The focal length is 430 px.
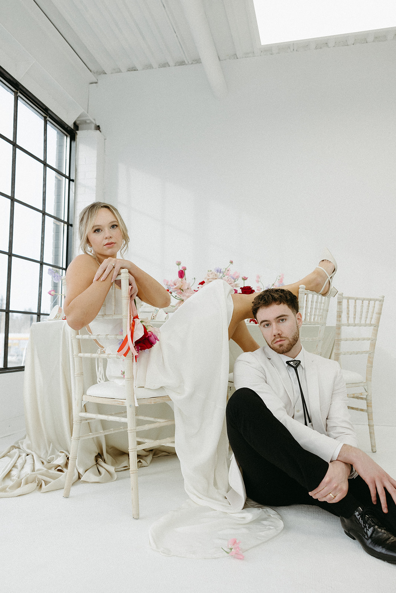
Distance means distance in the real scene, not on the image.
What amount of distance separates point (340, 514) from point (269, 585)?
1.15 ft

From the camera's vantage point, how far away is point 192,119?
4617 mm

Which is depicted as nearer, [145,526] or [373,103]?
[145,526]

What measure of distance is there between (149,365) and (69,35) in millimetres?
3932

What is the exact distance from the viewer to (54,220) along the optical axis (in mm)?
4340

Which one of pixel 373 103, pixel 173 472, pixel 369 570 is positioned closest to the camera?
pixel 369 570

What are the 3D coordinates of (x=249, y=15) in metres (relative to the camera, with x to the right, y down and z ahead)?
(0.47, -2.57, 3.89)

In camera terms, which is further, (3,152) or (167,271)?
(167,271)

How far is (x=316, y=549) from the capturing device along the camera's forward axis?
135 centimetres

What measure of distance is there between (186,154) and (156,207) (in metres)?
0.65

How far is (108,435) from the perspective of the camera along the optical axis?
2348 millimetres

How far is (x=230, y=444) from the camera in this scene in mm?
1527

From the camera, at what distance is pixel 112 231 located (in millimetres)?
1952

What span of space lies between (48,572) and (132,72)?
4.91 m

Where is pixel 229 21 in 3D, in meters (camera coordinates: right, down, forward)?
(0.29, -2.58, 3.98)

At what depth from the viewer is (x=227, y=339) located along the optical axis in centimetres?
175

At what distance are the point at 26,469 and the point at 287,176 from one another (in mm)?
3509

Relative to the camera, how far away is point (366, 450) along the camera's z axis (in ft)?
8.84

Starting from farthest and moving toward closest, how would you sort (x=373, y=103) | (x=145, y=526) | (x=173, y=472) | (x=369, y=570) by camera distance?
(x=373, y=103), (x=173, y=472), (x=145, y=526), (x=369, y=570)

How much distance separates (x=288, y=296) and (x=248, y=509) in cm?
82

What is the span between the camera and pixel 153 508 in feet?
5.56

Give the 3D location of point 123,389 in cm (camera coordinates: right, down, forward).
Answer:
(-31, 39, 176)

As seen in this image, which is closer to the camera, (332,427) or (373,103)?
(332,427)
